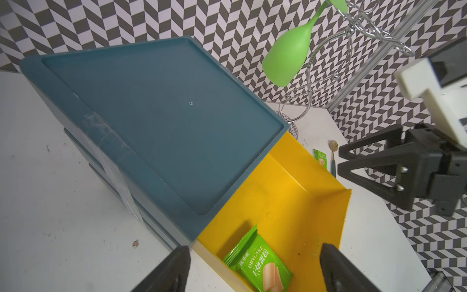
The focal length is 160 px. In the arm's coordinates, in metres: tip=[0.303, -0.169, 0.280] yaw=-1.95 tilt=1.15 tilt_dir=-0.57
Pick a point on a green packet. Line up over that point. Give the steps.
Green packet: pixel (260, 265)
Spot straight below the gripper: (224, 254)
Offset right in the picture ≈ 0.073 m
Offset up in the picture ≈ 0.001 m
Picture right, in the arm's axes = (cos(yaw), sin(yaw)) = (cos(-1.95), sin(-1.95)) = (-0.370, -0.929)
Picture up, in the arm's axes = (-sin(yaw), cos(yaw)) = (0.929, -0.370)
Move = offset right · picture right + offset up · picture up = 0.073 · (-0.370, -0.929) + 0.001 · (0.929, -0.370) = (-0.026, -0.068) m
Goal = tip + move = (0.303, -0.169) + (-0.026, -0.068) = (0.277, -0.237) m
Distance to move = √((-0.026)² + (-0.068)²) = 0.073 m
Lined up before moving (within 0.02 m)? 0.073 ≥ 0.02, so no
